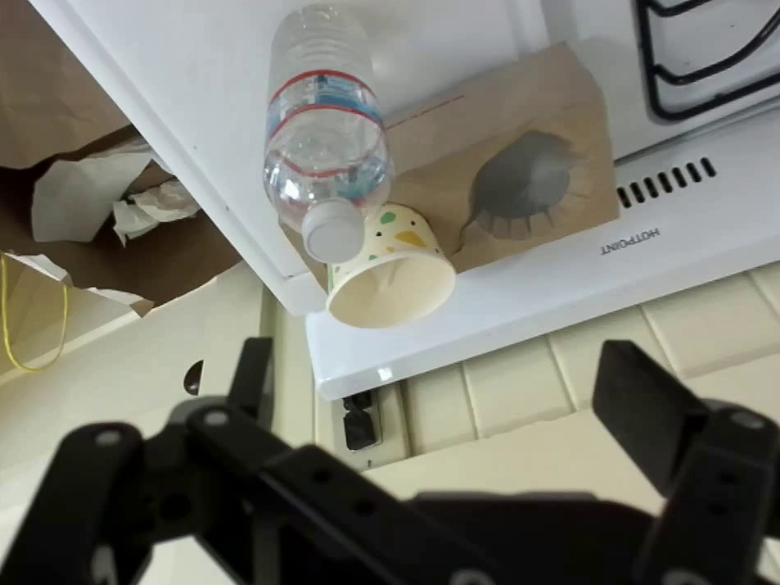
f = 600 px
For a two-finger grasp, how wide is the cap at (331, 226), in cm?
The cap at (331, 226): about 2.5 cm.
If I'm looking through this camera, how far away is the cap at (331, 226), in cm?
23.9 cm, roughly.
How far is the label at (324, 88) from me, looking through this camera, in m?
It's 0.271 m away.
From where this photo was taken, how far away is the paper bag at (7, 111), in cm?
Its depth is about 57.7 cm.
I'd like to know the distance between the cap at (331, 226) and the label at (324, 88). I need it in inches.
About 2.9 in apart.
